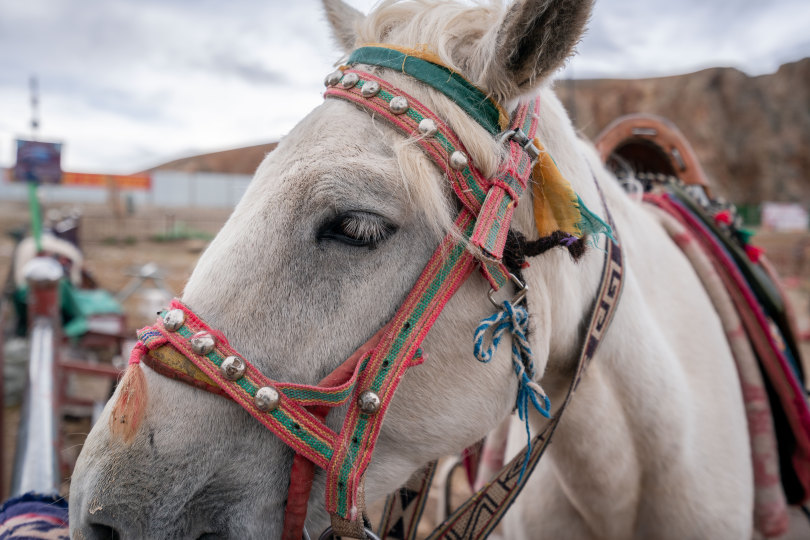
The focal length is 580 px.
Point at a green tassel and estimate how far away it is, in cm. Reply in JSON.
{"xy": [592, 224], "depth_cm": 59.0}
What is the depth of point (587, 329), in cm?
64.1
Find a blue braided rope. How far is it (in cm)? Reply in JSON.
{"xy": [519, 361], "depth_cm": 56.1}
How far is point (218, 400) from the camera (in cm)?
49.5
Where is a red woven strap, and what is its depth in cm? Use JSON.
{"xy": [395, 366], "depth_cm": 51.2}
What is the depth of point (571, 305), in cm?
62.7
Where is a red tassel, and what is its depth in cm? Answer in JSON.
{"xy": [130, 400], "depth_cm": 49.0}
